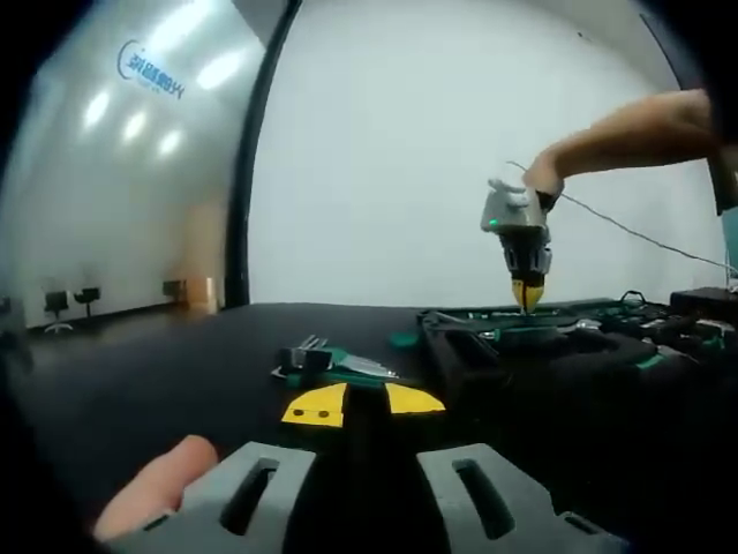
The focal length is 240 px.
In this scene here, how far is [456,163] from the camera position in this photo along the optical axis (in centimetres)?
59.9

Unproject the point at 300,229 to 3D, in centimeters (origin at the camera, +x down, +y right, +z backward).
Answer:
(-13.2, -20.3, -64.9)

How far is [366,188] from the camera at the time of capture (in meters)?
0.626

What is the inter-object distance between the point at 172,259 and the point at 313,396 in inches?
21.49

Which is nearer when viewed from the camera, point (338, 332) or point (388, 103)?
point (338, 332)

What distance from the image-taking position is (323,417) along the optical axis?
0.262 ft

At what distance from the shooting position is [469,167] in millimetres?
596

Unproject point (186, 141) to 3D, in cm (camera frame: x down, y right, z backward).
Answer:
(-32.9, -45.6, -39.2)

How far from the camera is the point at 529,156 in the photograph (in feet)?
1.874

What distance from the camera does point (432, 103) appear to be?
592mm

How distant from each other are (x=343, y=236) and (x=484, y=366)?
54.6cm

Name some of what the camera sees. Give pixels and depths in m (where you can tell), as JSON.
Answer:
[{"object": "toolbox", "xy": [542, 347], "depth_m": 0.197}, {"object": "black table", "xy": [140, 369]}]

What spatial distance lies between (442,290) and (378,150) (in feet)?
1.376

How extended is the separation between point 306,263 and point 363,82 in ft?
2.011

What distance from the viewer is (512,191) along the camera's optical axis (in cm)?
23.5

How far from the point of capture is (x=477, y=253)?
0.608m

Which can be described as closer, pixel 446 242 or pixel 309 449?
pixel 309 449

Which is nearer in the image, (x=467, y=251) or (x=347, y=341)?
(x=347, y=341)
